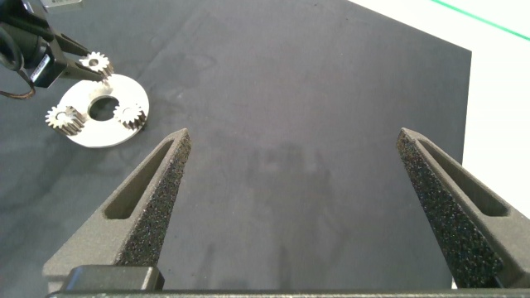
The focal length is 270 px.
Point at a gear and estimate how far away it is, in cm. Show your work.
Pixel: (65, 120)
Edge pixels: (58, 131), (73, 108)
Apparent size = sqrt((73 - 58)^2 + (131 - 108)^2) = 27 px
Actual size: about 4.0 cm
Distance = focal length * actual size / apparent size = 270 * 4.0 / 27 = 40.0 cm
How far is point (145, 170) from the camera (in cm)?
9.5
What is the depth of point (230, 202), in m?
0.419
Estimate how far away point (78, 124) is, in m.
0.418
